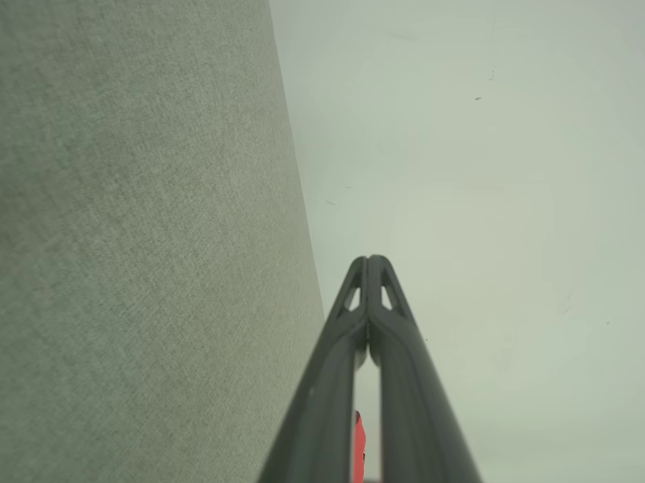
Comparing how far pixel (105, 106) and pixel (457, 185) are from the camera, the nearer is pixel (105, 106).
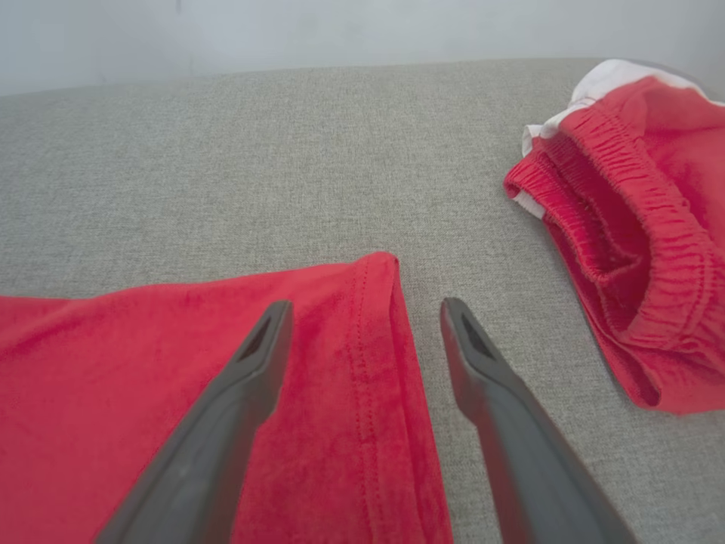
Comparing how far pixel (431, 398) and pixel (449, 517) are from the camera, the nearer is pixel (449, 517).
